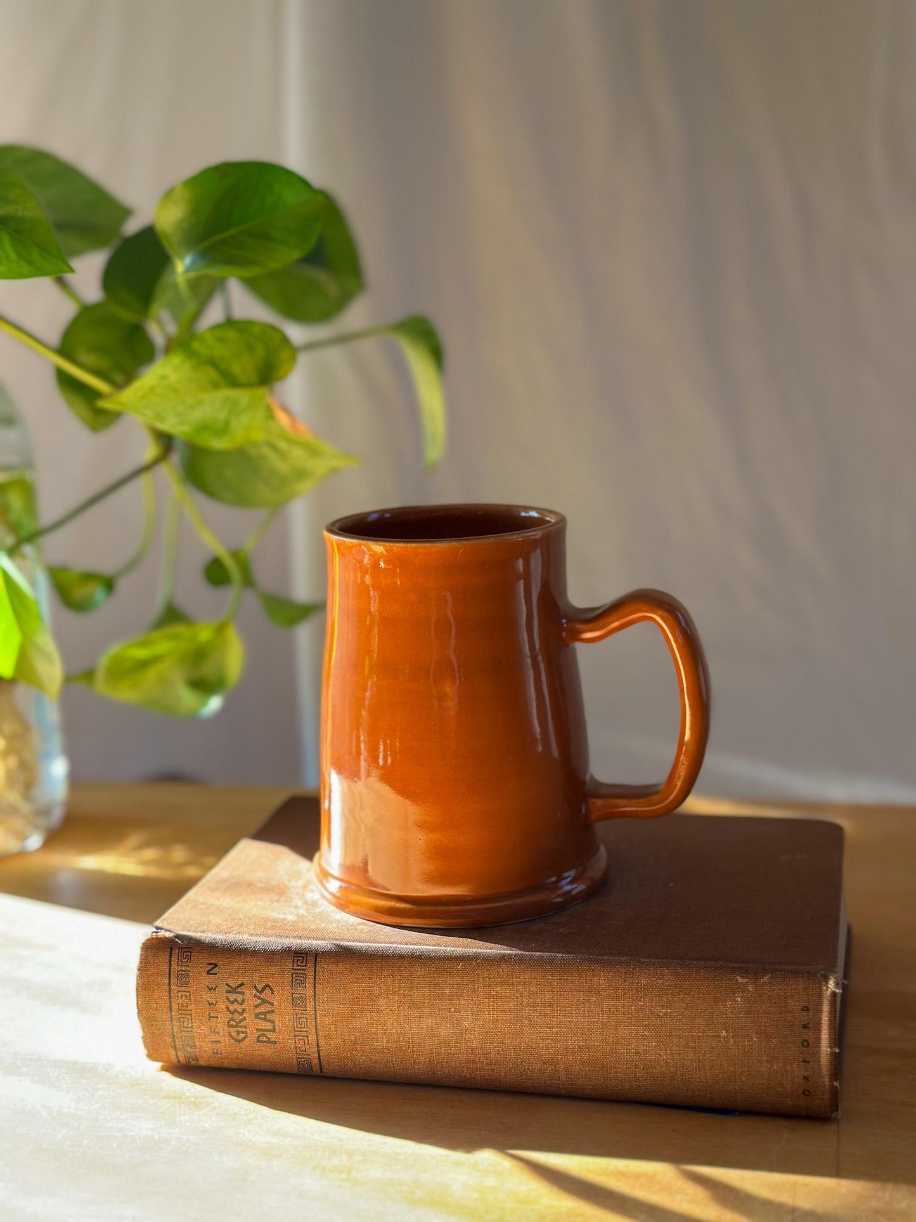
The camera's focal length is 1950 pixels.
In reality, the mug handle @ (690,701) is 47mm wide.
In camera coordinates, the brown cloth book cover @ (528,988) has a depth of 577mm.
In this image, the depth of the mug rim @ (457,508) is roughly 654mm.
